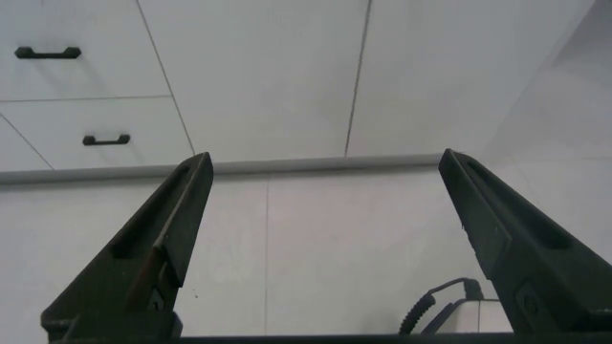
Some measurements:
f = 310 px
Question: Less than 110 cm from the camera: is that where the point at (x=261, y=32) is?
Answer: Yes.

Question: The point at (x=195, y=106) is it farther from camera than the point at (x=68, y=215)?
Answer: No.

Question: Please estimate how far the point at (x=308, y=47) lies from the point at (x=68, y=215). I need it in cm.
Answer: I get 76.2 cm.

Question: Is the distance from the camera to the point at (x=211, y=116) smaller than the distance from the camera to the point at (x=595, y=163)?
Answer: Yes.

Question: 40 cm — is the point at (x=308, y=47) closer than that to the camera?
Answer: No.

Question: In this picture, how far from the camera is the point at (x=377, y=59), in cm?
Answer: Close to 63.1 cm.

